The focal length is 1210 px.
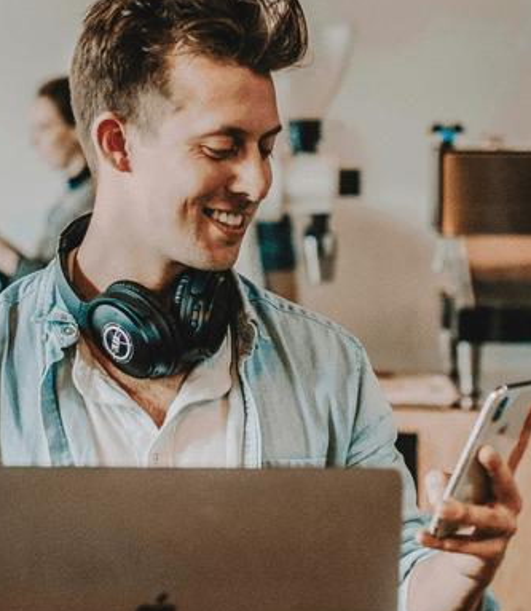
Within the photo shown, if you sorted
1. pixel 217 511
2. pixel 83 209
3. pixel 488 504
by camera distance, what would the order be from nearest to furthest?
pixel 217 511 < pixel 488 504 < pixel 83 209

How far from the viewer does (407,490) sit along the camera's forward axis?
135 cm

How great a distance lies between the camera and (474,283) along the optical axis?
2.40 meters

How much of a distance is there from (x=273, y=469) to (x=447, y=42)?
2.25 m

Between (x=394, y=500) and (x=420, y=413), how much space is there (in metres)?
1.53

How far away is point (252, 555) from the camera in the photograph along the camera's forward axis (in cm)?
91

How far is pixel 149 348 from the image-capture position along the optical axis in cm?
132

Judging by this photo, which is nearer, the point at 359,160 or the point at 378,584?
the point at 378,584

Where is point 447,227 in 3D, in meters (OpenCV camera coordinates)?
(0.36, -0.15, 2.37)

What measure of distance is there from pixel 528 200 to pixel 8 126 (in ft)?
4.59

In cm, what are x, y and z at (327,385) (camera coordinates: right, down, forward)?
(8, 10, 149)

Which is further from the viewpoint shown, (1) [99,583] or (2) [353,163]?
(2) [353,163]

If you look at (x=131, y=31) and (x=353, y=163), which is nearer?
(x=131, y=31)

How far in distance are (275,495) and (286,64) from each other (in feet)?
2.21

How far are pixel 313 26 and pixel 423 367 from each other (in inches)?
35.3

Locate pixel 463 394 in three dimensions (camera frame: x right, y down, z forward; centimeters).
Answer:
(40, 18, 250)

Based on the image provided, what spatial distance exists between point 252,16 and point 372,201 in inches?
66.6

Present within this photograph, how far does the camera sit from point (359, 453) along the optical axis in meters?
1.48

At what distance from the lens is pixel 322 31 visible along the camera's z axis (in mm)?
2773

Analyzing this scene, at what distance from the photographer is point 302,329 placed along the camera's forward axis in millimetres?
1519

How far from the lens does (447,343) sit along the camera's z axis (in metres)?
2.76

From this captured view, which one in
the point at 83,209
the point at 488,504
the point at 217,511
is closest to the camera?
the point at 217,511

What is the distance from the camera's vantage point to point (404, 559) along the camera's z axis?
128 centimetres
